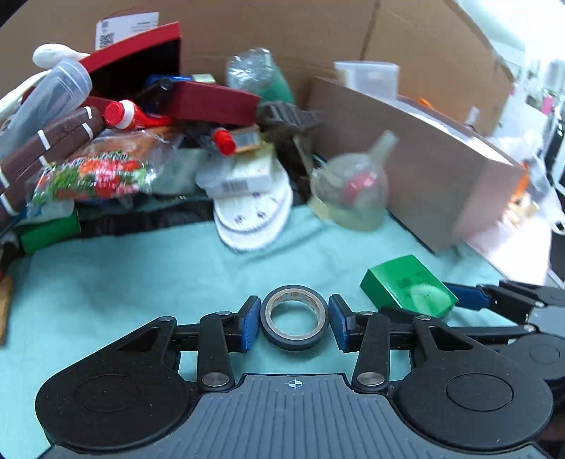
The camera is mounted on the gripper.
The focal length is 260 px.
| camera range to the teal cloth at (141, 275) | 0.171 meters |
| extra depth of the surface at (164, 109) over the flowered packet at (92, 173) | 0.093 meters |
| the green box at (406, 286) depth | 0.185 meters |
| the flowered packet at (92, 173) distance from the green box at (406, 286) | 0.215 meters |
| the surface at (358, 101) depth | 0.305 meters |
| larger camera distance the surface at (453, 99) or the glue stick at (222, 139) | the surface at (453, 99) |
